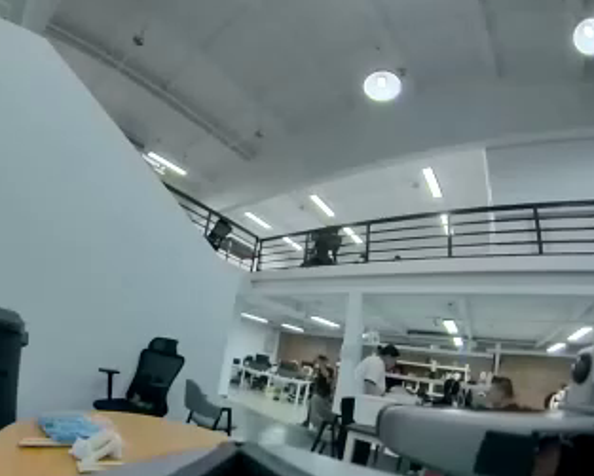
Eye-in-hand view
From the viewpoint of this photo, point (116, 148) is 2.4 metres away.
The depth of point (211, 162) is 6.9 metres.
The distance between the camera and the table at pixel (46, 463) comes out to 0.4 metres.
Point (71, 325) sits 1.8 metres from the camera.
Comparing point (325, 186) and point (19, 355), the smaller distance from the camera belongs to point (19, 355).
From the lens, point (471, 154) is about 5.5 metres away.
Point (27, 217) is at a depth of 1.7 metres.
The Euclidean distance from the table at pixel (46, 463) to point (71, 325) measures 1.9 metres.
